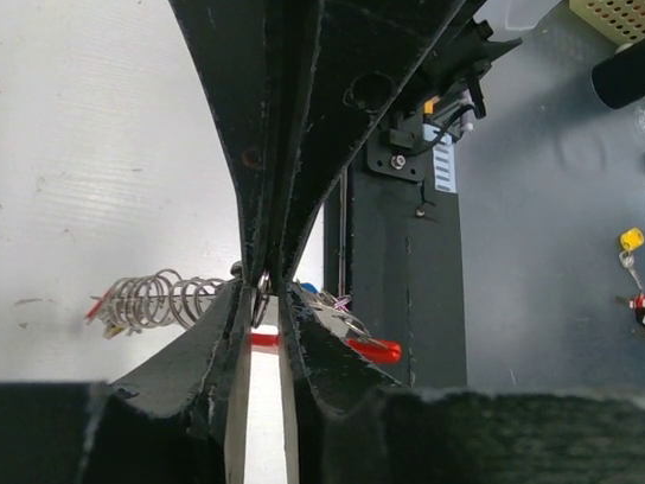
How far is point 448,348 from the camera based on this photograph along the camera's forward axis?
509mm

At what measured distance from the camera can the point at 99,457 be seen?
3.0cm

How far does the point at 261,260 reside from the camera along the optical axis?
14.4 centimetres

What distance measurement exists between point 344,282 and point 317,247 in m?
0.041

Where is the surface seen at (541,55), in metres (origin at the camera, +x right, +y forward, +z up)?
(0.286, 0.700, 0.246)

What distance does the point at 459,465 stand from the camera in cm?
3.2

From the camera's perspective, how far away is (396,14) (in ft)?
0.271

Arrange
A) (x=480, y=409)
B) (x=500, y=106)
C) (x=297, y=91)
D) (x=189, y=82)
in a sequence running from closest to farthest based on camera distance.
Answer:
(x=480, y=409) < (x=297, y=91) < (x=189, y=82) < (x=500, y=106)

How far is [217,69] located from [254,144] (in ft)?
0.061

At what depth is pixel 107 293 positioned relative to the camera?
0.365 m

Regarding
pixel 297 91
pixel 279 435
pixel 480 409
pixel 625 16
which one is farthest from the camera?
pixel 625 16

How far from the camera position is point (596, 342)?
618 mm

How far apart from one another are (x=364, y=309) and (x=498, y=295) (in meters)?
0.168

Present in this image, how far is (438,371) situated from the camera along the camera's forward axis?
49.6 centimetres

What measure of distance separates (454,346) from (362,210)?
0.523ft

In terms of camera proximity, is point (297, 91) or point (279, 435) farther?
point (279, 435)

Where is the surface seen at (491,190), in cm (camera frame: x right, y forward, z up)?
(18.6, 59.1, 5.8)

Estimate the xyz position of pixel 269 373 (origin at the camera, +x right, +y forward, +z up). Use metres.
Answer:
(-0.043, 0.414, -0.105)

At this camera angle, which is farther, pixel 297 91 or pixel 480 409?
pixel 297 91

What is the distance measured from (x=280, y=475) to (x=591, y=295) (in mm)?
431

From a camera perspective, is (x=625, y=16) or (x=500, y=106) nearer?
(x=500, y=106)

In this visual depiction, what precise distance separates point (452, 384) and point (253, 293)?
0.403 meters

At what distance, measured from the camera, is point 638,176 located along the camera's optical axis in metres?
0.741
